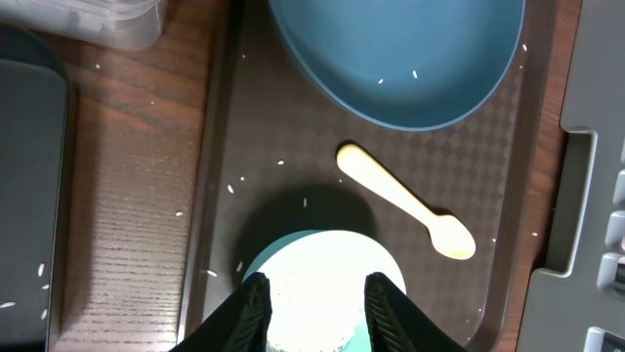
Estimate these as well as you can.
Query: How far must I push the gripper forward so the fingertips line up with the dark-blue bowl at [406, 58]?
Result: 199 millimetres.
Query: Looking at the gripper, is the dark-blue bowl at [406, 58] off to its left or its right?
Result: Right.
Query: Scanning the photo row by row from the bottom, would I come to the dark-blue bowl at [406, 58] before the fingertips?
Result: No.
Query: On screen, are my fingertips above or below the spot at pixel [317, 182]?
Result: Below.
